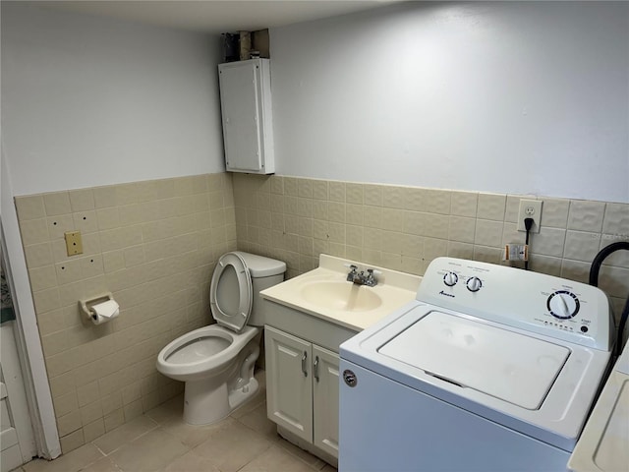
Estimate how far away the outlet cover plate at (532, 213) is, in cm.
159.6
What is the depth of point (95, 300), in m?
2.065
